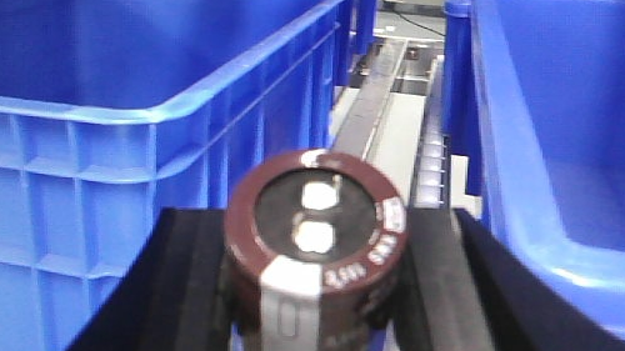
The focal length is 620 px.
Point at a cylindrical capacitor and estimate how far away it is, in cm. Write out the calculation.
Location: (314, 222)
Edge pixels: (231, 277), (395, 277)
Apparent span = 395 - 231 = 164 px
Real span ~ 2.4 cm
Distance = focal length * real span / apparent span = 620 * 2.4 / 164 = 9.1 cm
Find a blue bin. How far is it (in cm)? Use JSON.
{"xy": [55, 133], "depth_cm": 26.8}
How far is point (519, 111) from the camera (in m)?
0.285
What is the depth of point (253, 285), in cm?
8.7
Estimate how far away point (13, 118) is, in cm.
26.4
